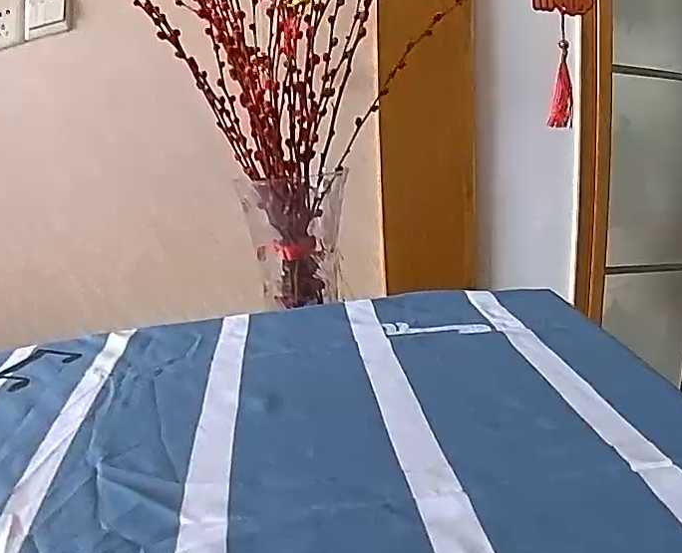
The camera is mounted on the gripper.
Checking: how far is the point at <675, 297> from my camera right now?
approx. 1474 mm
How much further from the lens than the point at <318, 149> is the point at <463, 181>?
approx. 280 mm
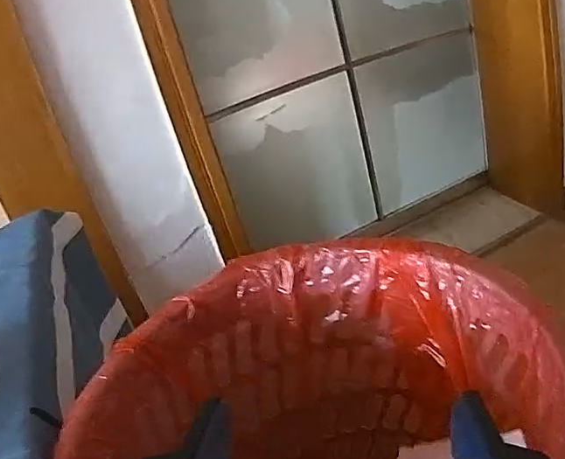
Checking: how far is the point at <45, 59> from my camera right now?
approx. 869 mm
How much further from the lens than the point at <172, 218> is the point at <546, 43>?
approx. 182 mm
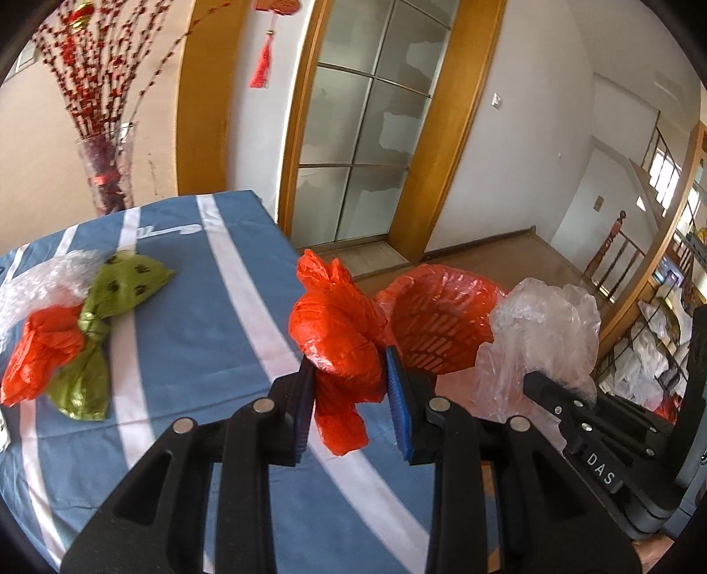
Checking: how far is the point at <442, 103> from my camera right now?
approx. 1236 mm
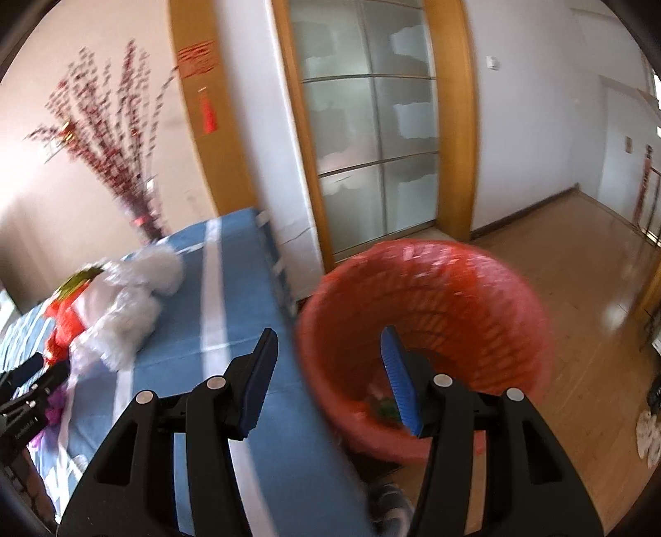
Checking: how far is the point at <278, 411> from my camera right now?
approx. 179 mm
